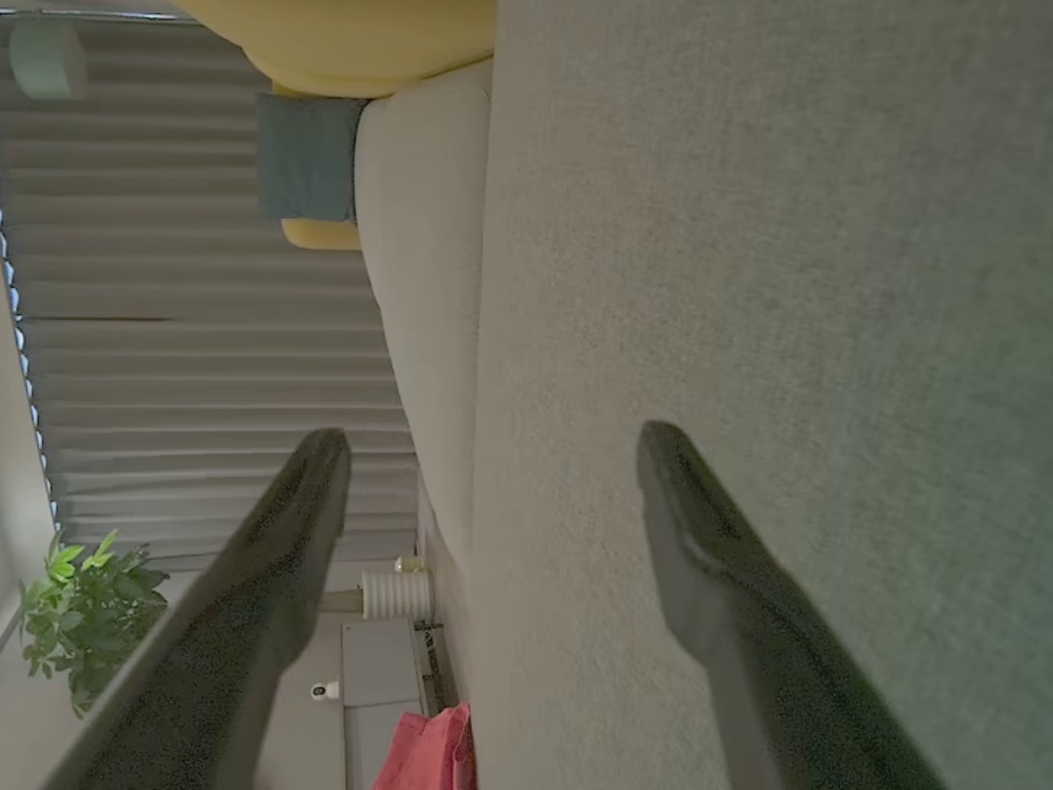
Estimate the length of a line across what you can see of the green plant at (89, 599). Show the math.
Real size ≈ 69.9 cm
Opposite edges: (32, 674), (128, 550)
Size in pixels = √((128 - 32)² + (674 - 550)²) = 157 px
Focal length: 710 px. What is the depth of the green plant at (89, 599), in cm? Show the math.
Distance from the camera = focal length × real size / size in pixels = 710 × 69.9 / 157 = 316.1 cm
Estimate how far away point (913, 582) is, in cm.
11.9
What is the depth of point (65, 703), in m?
3.26
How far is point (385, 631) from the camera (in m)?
3.39
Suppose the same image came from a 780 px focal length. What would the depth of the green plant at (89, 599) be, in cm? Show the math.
Distance from the camera = focal length × real size / size in pixels = 780 × 69.9 / 157 = 347.3 cm
